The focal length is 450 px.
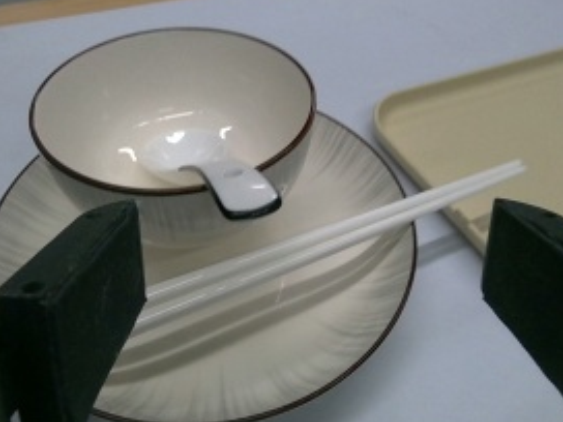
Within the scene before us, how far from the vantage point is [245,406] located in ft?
0.504

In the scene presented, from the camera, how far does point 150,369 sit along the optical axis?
173mm

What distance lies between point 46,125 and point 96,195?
47 mm

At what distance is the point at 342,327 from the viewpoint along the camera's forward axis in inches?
7.26

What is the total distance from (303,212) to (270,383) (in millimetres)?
90

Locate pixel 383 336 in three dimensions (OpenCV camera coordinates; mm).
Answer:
(36, 44, 162)

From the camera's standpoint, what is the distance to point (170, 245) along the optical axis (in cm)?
17.5

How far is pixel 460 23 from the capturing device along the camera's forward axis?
39.0 centimetres

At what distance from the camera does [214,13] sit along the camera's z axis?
382 millimetres

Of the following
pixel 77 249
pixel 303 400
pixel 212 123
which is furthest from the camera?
pixel 212 123

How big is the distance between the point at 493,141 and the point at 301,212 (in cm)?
14.0

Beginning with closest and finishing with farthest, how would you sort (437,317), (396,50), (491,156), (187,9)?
(437,317), (491,156), (396,50), (187,9)

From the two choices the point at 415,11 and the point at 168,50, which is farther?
the point at 415,11

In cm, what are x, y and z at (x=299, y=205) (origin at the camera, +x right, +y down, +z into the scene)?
(0.9, -0.3, 23.2)

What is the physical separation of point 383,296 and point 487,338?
0.175ft

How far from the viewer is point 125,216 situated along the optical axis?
8.8 centimetres

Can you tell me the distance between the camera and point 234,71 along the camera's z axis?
8.72 inches

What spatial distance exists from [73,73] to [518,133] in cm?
26.1

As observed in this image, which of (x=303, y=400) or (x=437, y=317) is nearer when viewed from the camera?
(x=303, y=400)

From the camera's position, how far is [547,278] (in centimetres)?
8.0

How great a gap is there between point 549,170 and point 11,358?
287 millimetres

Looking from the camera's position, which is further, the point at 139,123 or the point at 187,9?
the point at 187,9

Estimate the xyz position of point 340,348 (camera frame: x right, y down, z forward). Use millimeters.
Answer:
(22, 52, 172)
